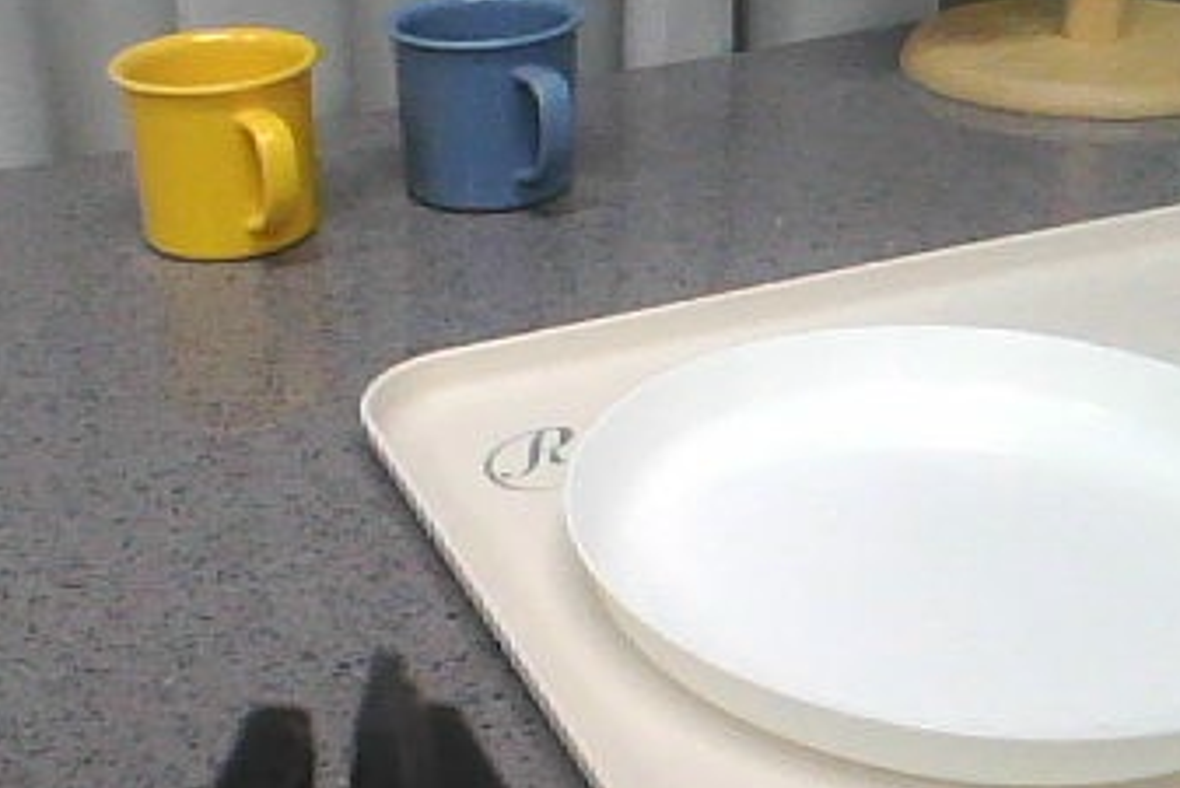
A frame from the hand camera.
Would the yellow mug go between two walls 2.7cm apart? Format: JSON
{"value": false}
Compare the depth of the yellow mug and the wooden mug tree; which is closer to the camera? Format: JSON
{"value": "yellow mug"}
